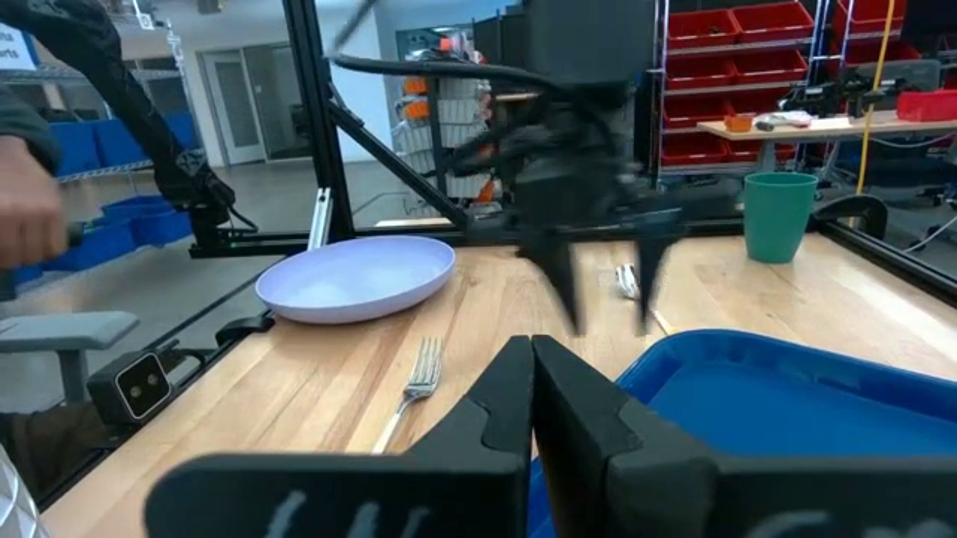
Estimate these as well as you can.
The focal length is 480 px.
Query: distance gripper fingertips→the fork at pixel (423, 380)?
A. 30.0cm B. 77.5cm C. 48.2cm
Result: A
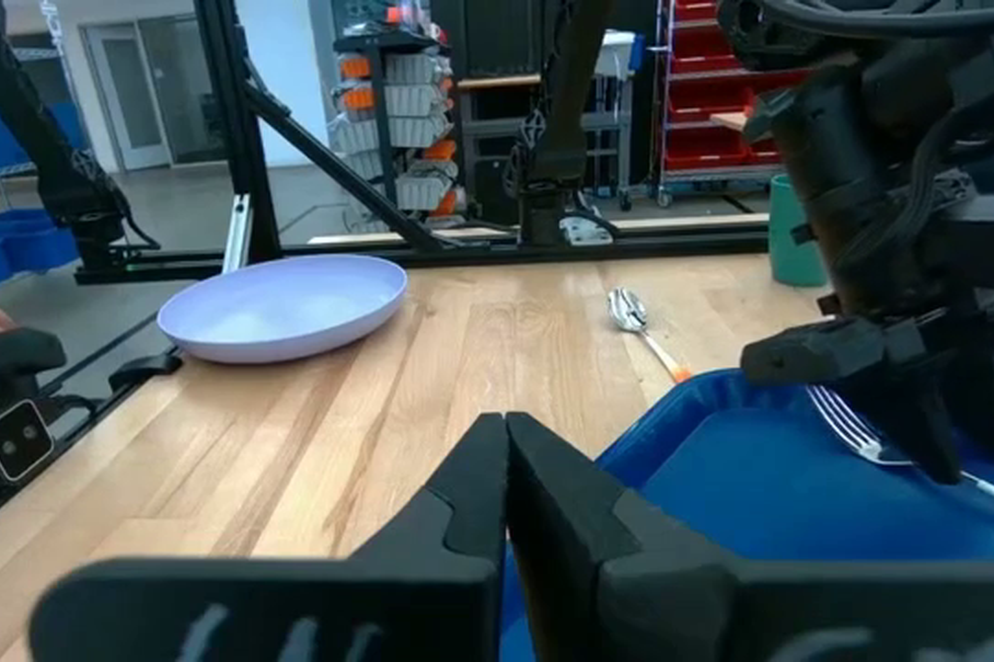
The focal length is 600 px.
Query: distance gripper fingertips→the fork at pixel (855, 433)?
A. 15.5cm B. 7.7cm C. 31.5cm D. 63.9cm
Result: C
